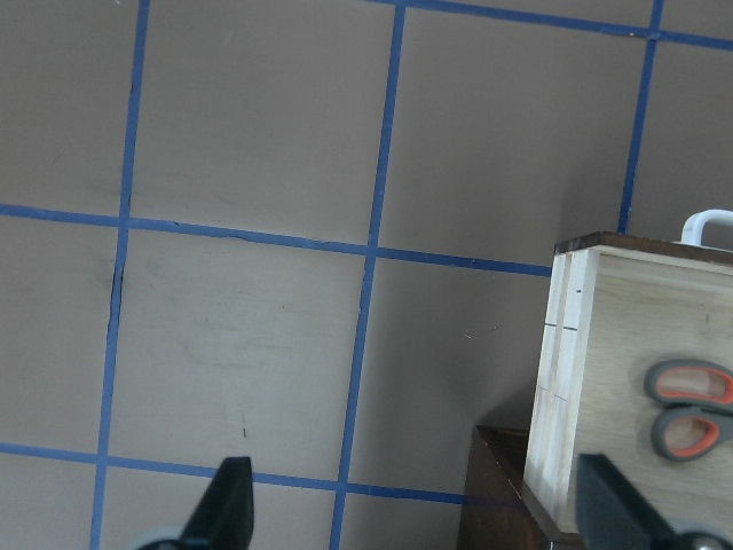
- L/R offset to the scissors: right 241 mm
